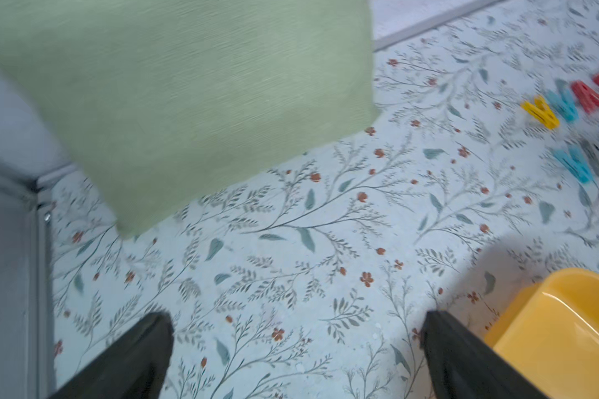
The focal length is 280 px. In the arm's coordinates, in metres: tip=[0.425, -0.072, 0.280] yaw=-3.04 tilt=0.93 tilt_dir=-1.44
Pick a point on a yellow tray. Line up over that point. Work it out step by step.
Yellow tray: pixel (575, 334)
Where the gripper would land: (320, 319)
Gap right in the image ≈ 0.295 m
Gap up in the image ≈ -0.016 m
Image right, in the arm's axes = (cos(yaw), sin(yaw)) = (cos(-3.04), sin(-3.04)) = (-0.995, -0.101)
Image up, in the arm's axes = (-sin(yaw), cos(yaw)) = (0.101, -0.995)
Move = gap right × image right + gap up × image up = 0.295 × (-0.995, -0.101) + (-0.016) × (0.101, -0.995) = (-0.295, -0.014) m
Goal = tip + move = (0.425, -0.072) + (-0.295, -0.014) = (0.130, -0.086) m
Length of the move = √((-0.295)² + (-0.014)²) = 0.295 m
Already lined up (within 0.02 m)? 0.295 ≥ 0.02, so no
